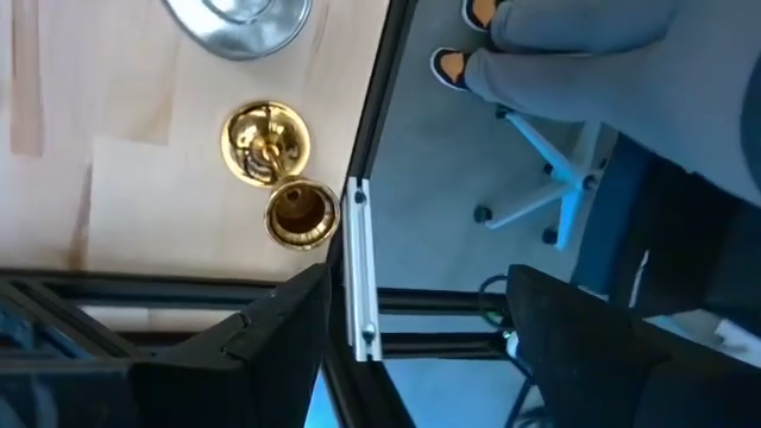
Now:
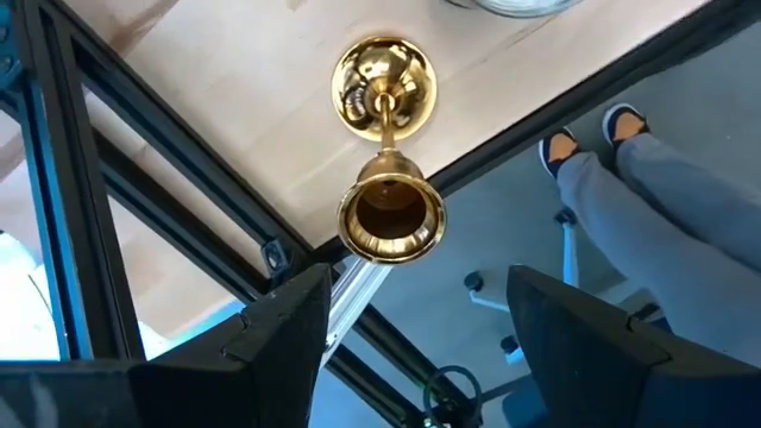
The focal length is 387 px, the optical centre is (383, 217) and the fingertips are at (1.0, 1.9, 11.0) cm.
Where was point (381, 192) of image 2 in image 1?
[292, 207]
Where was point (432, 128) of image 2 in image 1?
[319, 142]
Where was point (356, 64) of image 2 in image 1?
[233, 143]
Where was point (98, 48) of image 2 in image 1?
[65, 277]
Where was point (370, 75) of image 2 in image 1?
[247, 142]
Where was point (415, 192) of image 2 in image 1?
[305, 187]
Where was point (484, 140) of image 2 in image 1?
[360, 114]
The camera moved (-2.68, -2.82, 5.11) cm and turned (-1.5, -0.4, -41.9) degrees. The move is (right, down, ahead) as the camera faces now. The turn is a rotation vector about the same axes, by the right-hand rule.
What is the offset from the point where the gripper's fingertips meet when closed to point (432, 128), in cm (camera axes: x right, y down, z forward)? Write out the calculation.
Match in image 1: (319, 142)
Lens distortion: small
Corrected for the turn = (319, 142) rotated by (1.5, 0.4, 41.9) degrees = (391, 110)
Shift in x = 391 - 432 = -41 px
Pixels from centre = 391 - 383 = 8 px
Depth = (focal length * move right - pixels from centre * move ahead) / shift = (387 * (-2.68) - 8 * 5.11) / (-41) = (-1037.16 - 40.88) / (-41) = -1078.04 / (-41) = 26.3 cm
Right of the camera = (x - centre x) * depth / focal length = (432 - 383) * 26.3 / 387 = 3.3 cm
Down from the camera = (y - centre y) * depth / focal length = (128 - 217) * 26.3 / 387 = -6.0 cm
From the fingertips = (right, down, depth) - fingertips = (3.3, -6.0, 26.3) - (1.0, 1.9, 11.0) = (2.3, -7.9, 15.3) cm
Between the fingers? no
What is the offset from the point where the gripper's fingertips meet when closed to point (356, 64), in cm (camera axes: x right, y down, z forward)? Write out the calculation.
Match in image 1: (233, 143)
Lens distortion: small
Corrected for the turn = (233, 143) rotated by (1.5, 0.4, 41.9) degrees = (326, 52)
Shift in x = 326 - 356 = -30 px
Pixels from centre = 326 - 383 = -57 px
Depth = (focal length * move right - pixels from centre * move ahead) / shift = (387 * (-2.68) - (-57) * 5.11) / (-30) = (-1037.16 - (-291.27)) / (-30) = -745.89 / (-30) = 24.9 cm
Right of the camera = (x - centre x) * depth / focal length = (356 - 383) * 24.9 / 387 = -1.7 cm
Down from the camera = (y - centre y) * depth / focal length = (64 - 217) * 24.9 / 387 = -9.8 cm
From the fingertips = (right, down, depth) - fingertips = (-1.7, -9.8, 24.9) - (1.0, 1.9, 11.0) = (-2.7, -11.7, 13.9) cm
Between the fingers? no
